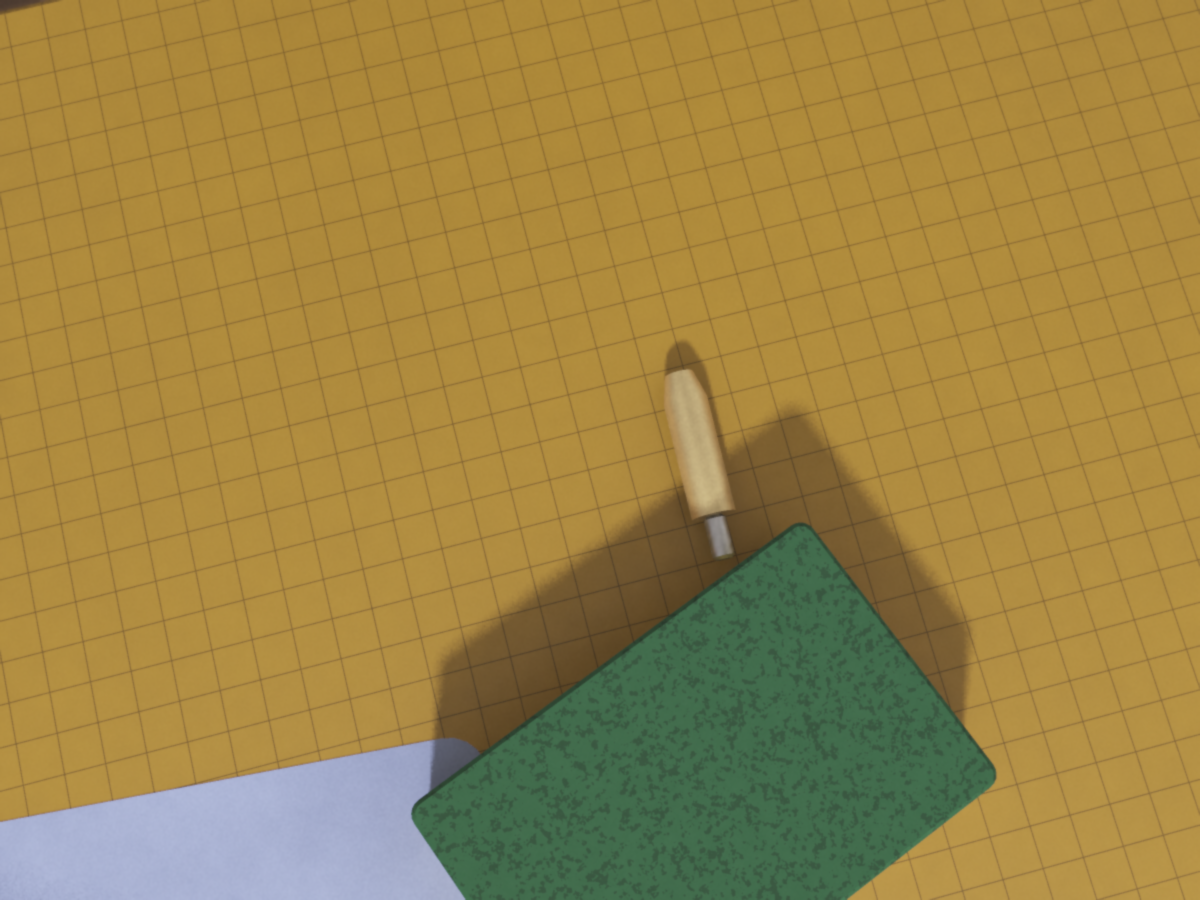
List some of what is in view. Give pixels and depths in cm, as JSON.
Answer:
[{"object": "sponge", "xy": [719, 755], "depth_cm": 29.7}]

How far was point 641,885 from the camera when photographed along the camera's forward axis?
0.291m

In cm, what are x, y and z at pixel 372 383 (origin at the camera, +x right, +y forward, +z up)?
(-5.8, 34.5, 1.7)

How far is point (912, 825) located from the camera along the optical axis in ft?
0.964

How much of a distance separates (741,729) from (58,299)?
0.204 metres

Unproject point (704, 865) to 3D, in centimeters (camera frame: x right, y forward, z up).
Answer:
(2.3, 29.2, -8.9)

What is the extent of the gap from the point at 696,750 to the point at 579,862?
0.114 ft

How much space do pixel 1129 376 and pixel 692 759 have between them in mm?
152

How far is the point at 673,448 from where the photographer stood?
0.342m

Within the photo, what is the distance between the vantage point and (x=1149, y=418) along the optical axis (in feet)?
1.128

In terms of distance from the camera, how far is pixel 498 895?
291 mm

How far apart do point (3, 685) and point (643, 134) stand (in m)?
0.212

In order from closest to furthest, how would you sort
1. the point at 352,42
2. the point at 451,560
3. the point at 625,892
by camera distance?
the point at 625,892
the point at 451,560
the point at 352,42

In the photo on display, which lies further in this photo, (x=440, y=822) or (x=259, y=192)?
(x=259, y=192)

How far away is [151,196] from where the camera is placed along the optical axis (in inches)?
13.99

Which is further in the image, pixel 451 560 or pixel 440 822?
pixel 451 560

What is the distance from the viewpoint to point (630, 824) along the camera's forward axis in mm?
294

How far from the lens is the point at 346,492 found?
340mm
